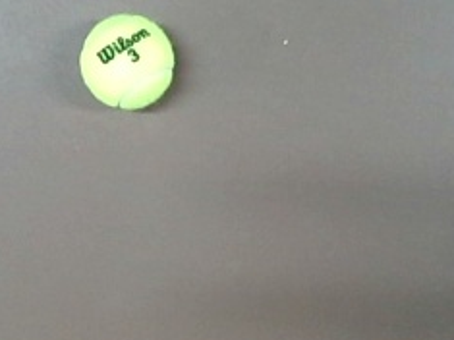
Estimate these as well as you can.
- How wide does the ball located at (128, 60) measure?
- About 2.6in.
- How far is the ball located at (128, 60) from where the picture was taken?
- About 20.8in.
